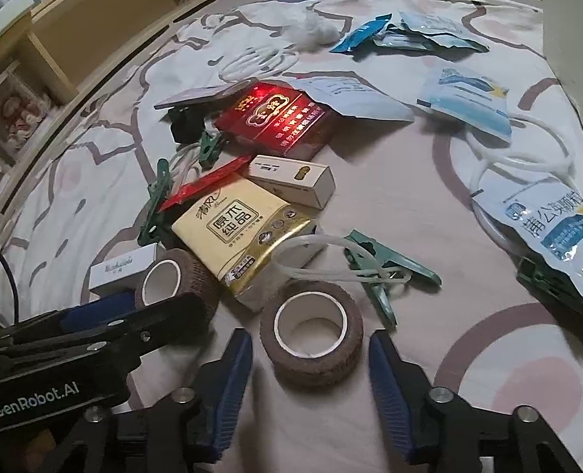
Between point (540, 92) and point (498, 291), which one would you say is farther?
point (540, 92)

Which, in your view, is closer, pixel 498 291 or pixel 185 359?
pixel 498 291

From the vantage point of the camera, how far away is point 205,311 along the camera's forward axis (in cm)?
14.5

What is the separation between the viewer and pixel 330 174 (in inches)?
6.78

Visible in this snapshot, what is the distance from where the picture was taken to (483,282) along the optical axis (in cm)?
12.3

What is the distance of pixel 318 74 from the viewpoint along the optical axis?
28.0cm

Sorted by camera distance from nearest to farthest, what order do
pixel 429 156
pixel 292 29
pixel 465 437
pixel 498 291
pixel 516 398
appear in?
pixel 465 437, pixel 516 398, pixel 498 291, pixel 429 156, pixel 292 29

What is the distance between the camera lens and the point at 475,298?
12.1cm

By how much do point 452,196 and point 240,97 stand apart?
0.187 metres

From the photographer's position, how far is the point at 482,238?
13.5 centimetres

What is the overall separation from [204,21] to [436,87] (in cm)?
54.4

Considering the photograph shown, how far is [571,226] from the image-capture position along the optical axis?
103 mm

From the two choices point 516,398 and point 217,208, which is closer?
point 516,398

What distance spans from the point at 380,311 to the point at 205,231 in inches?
3.83

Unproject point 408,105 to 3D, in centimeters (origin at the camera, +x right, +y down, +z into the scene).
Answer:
(8.9, -10.4, 21.1)

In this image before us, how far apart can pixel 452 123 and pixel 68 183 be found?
421 millimetres

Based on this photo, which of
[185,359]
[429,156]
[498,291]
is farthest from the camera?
[429,156]

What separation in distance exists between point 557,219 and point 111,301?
0.859 ft

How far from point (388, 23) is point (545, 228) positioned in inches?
10.67

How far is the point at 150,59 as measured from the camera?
0.443 m

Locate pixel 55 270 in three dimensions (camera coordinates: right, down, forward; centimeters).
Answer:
(-22.6, 2.7, 22.7)

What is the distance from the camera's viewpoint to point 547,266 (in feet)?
0.331

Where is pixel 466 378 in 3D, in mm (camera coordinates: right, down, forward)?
(73, 59, 103)
